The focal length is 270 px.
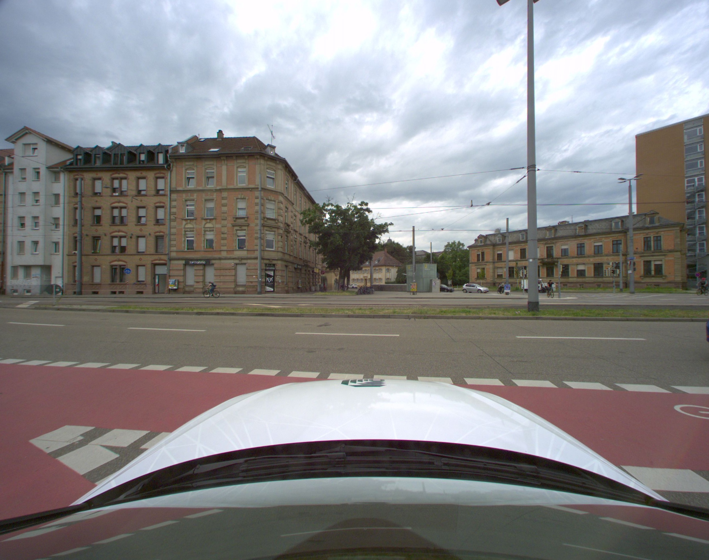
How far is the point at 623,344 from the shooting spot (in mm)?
5996

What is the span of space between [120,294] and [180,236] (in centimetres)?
963

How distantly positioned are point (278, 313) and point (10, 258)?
42333 mm

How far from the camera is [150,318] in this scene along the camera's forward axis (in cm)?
1108

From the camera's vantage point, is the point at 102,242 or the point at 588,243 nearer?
the point at 102,242

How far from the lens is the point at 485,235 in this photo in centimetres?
6916

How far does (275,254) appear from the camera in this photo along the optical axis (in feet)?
98.9

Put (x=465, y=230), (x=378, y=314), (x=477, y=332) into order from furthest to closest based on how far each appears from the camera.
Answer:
(x=465, y=230) → (x=378, y=314) → (x=477, y=332)

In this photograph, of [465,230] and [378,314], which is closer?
[378,314]

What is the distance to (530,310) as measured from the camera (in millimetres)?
10986

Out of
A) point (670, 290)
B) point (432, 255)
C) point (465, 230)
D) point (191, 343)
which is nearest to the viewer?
point (191, 343)

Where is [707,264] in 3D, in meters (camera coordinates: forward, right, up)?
(57.16, 74.99, 2.99)

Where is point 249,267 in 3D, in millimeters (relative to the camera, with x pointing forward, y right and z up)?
(28979, -11998, 1178)

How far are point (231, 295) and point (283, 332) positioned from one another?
21998 millimetres

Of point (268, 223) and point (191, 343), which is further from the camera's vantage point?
point (268, 223)

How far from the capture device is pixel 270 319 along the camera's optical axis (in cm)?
1019

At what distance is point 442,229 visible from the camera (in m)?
20.7

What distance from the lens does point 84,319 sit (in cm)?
1088

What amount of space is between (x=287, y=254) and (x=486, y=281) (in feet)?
175

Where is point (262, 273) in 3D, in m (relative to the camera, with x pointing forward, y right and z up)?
(29.12, -10.64, 0.57)

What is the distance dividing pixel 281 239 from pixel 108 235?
1955 centimetres

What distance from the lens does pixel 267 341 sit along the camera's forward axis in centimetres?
668

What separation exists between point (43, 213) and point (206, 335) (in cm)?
3969
